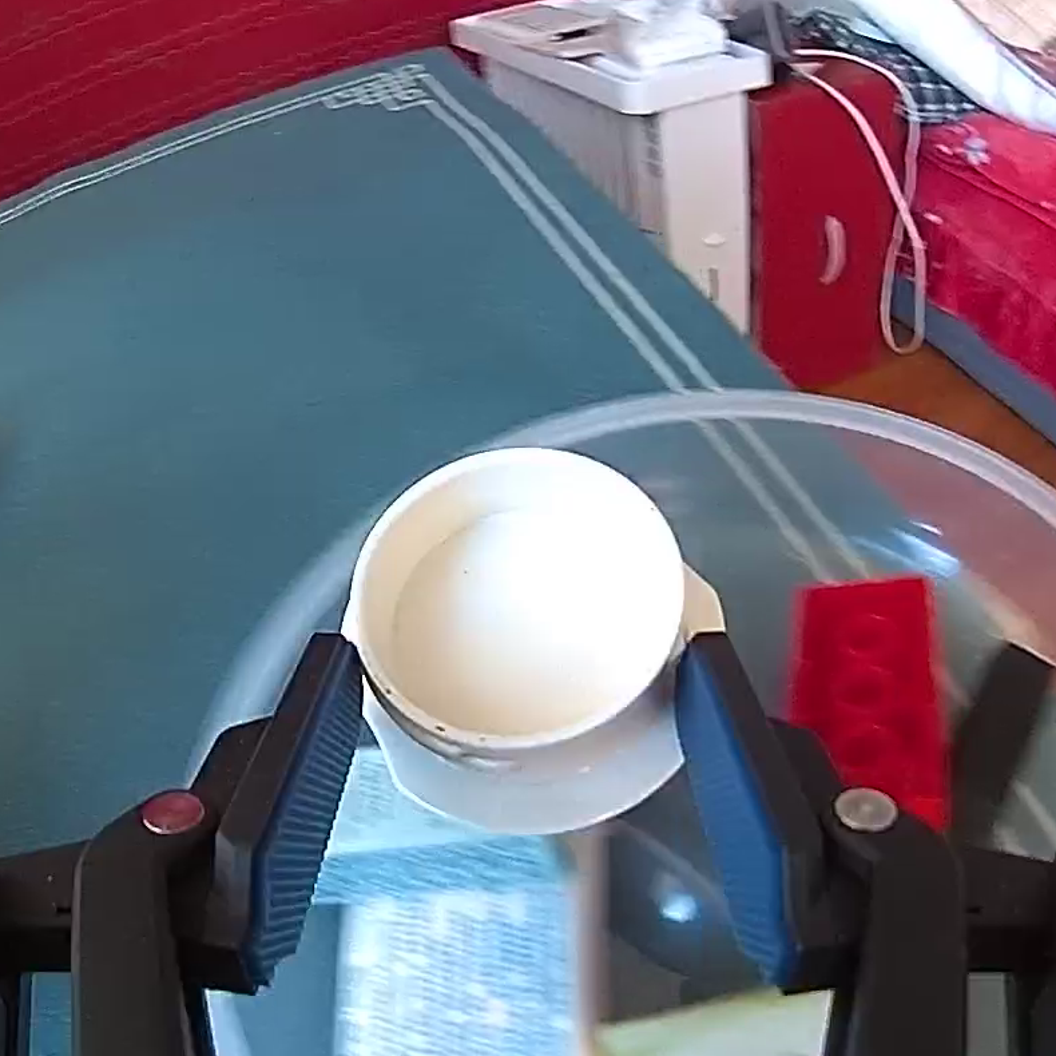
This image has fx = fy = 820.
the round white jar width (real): 1.9 inches
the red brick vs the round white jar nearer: The round white jar
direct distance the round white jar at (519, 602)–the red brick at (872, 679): 3.3 inches
